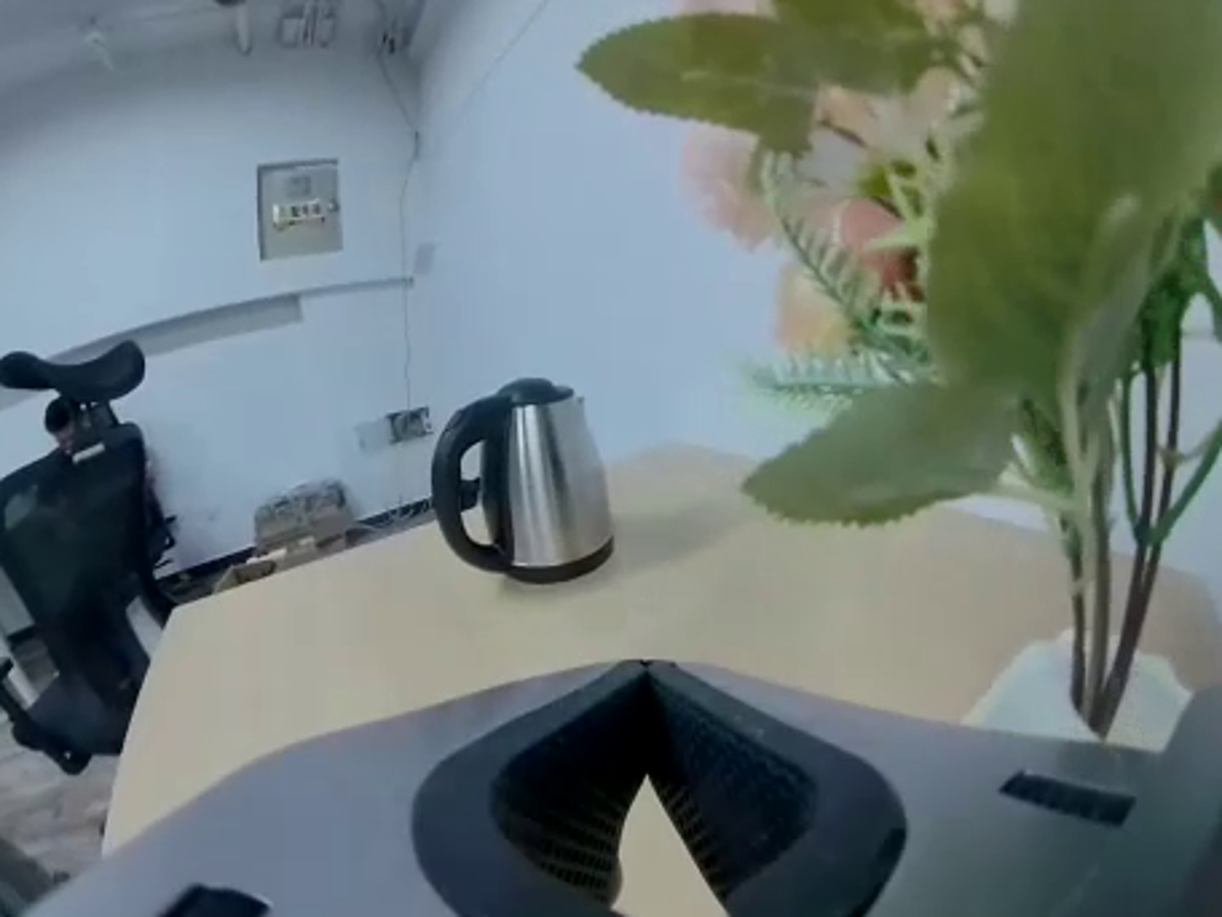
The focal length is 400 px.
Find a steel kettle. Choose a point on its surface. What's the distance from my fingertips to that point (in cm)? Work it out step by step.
Where the fingertips would meet: pixel (662, 660), depth: about 11.0 cm
Steel kettle: pixel (539, 473), depth: about 42.2 cm
Forward = object depth - fingertip depth = 42.2 - 11.0 = 31.2 cm
Right of the fingertips: about -10.8 cm
Down from the fingertips: about -5.5 cm
Distance = sqrt(forward^2 + right^2 + down^2) = sqrt(31.2^2 + (-10.8)^2 + (-5.5)^2) = 33.5 cm
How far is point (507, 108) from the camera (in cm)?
108.1
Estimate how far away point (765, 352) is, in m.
0.709
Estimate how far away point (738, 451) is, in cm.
82.0
